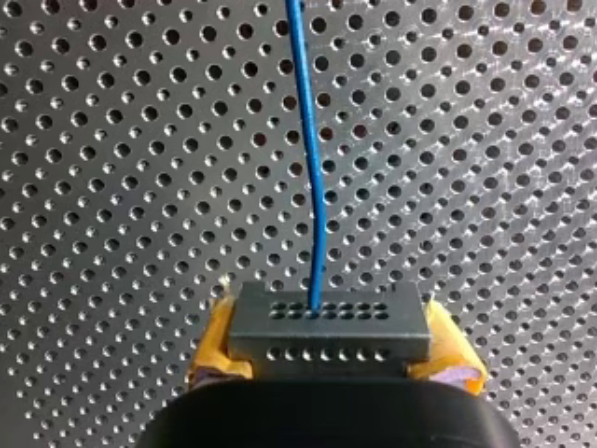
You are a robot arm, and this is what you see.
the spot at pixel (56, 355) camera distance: 39.7 cm
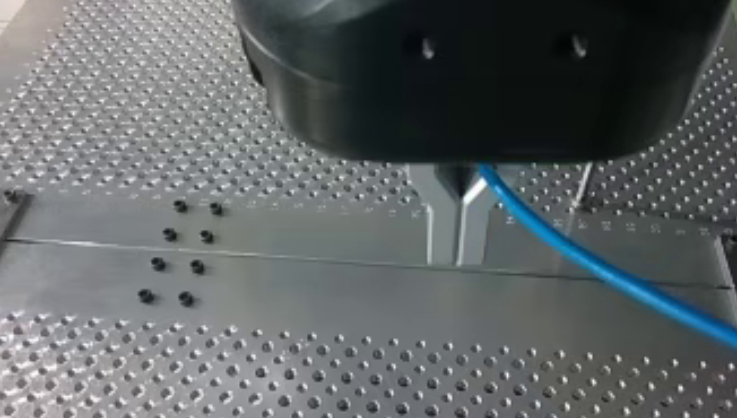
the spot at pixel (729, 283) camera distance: 52.2 cm
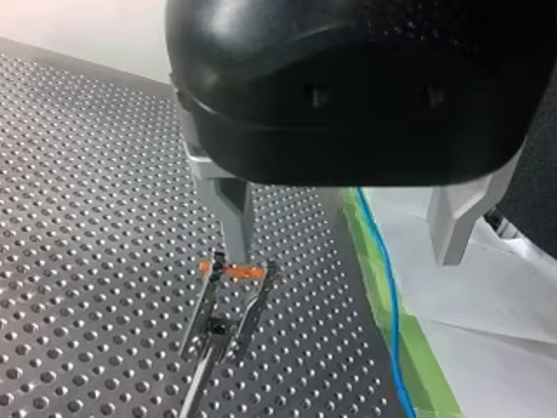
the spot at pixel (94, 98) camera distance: 71.6 cm
